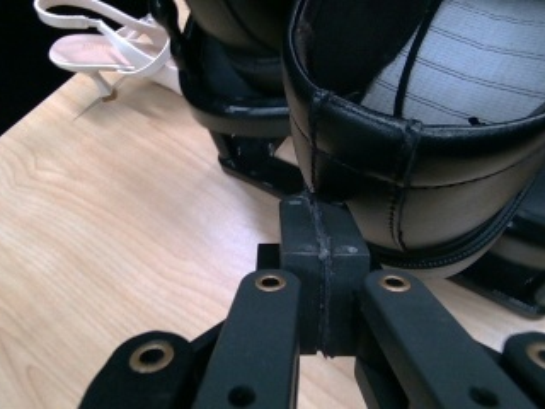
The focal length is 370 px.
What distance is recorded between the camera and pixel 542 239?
14.5 cm

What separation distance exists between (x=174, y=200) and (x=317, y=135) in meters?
0.26

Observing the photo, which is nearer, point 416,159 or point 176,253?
point 416,159

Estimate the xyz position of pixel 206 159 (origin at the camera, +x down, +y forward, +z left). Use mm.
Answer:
(-42, 349, 61)

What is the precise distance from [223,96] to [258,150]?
10.4 cm

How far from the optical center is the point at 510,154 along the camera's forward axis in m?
0.07

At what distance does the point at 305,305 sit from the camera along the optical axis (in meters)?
0.08

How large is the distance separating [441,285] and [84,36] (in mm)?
404

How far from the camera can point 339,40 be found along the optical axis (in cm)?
11.8

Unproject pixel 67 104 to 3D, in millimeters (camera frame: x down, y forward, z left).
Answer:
(-118, 441, 243)

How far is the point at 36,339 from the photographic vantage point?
0.943ft

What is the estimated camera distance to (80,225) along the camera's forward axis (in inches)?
13.32

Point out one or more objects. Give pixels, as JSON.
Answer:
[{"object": "black shoe", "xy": [464, 109]}]

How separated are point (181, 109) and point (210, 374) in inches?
14.73

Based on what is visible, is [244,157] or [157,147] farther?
[157,147]

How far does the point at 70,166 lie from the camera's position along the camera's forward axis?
0.38 metres

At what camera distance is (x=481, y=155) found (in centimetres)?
7.1

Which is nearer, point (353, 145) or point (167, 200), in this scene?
point (353, 145)
